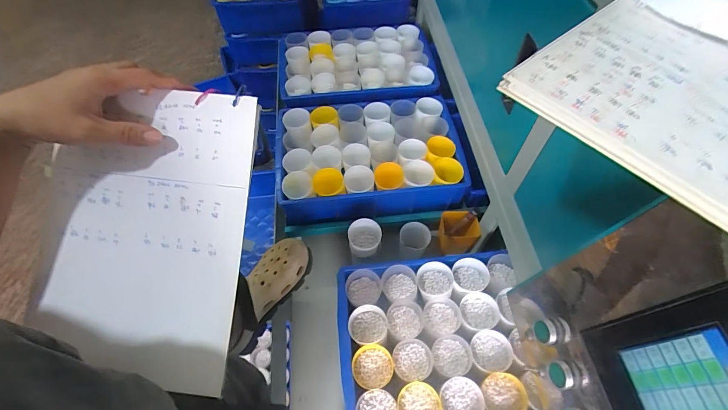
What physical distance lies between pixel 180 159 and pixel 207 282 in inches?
4.95

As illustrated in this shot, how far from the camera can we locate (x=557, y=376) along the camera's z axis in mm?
366

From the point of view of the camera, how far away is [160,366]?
1.114ft

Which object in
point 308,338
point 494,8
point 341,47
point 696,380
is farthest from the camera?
point 341,47

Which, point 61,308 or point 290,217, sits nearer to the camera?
point 61,308

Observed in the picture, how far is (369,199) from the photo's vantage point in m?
0.719

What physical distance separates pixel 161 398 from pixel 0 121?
25.3 centimetres

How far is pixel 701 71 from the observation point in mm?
241

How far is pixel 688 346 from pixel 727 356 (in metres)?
0.023

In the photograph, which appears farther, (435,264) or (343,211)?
(343,211)

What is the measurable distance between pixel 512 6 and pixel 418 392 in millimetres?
643

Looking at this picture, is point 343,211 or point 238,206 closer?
point 238,206

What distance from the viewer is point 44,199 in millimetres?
362

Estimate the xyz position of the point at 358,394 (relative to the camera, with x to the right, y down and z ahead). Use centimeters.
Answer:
(-0.8, 27.9, 52.2)

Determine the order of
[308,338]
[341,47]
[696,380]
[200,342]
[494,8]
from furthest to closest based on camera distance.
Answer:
[341,47], [308,338], [494,8], [200,342], [696,380]

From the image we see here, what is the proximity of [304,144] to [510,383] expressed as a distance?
0.585 meters

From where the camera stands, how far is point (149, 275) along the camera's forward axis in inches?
13.97

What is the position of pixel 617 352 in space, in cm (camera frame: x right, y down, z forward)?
(22.6, 13.1, 31.4)

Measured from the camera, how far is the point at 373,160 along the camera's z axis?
742 millimetres

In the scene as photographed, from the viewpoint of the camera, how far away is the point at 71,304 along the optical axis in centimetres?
35.1

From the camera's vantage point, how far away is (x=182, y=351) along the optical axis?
0.344 metres

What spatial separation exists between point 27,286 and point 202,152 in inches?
8.81

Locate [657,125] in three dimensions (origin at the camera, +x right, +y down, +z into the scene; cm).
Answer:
(18.0, -4.9, 21.6)
